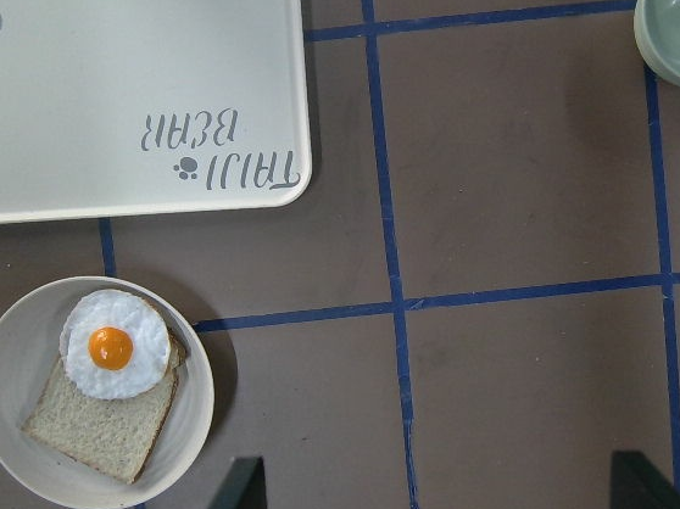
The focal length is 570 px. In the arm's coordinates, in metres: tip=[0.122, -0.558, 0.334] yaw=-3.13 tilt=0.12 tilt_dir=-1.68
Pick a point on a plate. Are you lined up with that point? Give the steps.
Plate: pixel (31, 325)
Going straight down, the gripper lands at: (402, 331)
Offset right in the image ≈ -0.316 m
Offset up in the image ≈ 0.016 m
Image right, in the arm's axes = (cos(yaw), sin(yaw)) = (cos(-3.13), sin(-3.13)) = (-1.000, -0.012)
Image up, in the arm's axes = (-sin(yaw), cos(yaw)) = (0.012, -1.000)
Move = offset right * image right + offset up * image up = -0.316 * (-1.000, -0.012) + 0.016 * (0.012, -1.000) = (0.316, -0.012) m
Goal = tip + move = (0.122, -0.558) + (0.316, -0.012) = (0.438, -0.570) m
Distance to move = sqrt(0.316^2 + (-0.012)^2) = 0.316 m
Lined up (within 0.02 m)? 0.316 >= 0.02, so no
